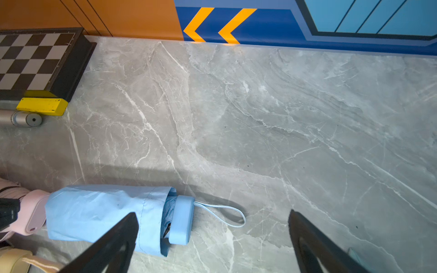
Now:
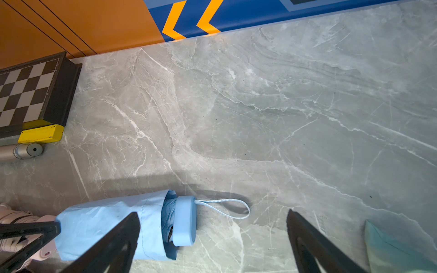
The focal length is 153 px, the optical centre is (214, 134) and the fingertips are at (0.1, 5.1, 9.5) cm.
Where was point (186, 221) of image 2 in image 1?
[185, 221]
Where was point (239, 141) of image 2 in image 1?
[244, 152]
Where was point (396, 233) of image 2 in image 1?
[374, 264]
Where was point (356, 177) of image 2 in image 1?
[346, 207]
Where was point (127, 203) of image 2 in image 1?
[129, 193]
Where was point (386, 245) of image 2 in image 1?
out of view
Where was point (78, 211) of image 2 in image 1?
[75, 192]
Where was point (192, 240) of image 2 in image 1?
[187, 240]
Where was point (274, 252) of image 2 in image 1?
[262, 264]
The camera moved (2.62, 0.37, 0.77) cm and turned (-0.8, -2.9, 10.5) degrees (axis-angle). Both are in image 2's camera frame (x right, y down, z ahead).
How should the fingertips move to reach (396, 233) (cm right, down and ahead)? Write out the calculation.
Match in image 1: (374, 264)
Lens distortion: small, but non-square pixels can throw off triangulation
Depth by eye ≈ 17.1 cm
Right of the camera ≈ 20.3 cm
Down from the camera ≈ 10.4 cm
From the fingertips = (right, down, depth) − fingertips = (20.3, 10.4, 17.1) − (0.1, 5.1, 9.5) = (20.2, 5.3, 7.6) cm
Would closing now pinch that exact spot? no
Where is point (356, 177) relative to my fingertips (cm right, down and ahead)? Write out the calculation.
Match in image 1: (346, 207)
Lens distortion: small
Corrected for the turn = (346, 207) rotated by (0.8, 2.9, -10.5) degrees = (371, 181)
Shift in x = 371 − 356 = 15 px
Pixels from centre = 371 − 214 = 157 px
Depth = (focal length × move right − pixels from centre × move ahead) / shift = (153 × 2.62 − 157 × 0.77) / 15 = (400.86 − 120.89) / 15 = 279.97 / 15 = 18.7 cm
Right of the camera ≈ 17.4 cm
Down from the camera ≈ 5.0 cm
From the fingertips = (right, down, depth) − fingertips = (17.4, 5.0, 18.7) − (0.1, 5.1, 9.5) = (17.3, -0.1, 9.2) cm
Would closing now pinch that exact spot? no
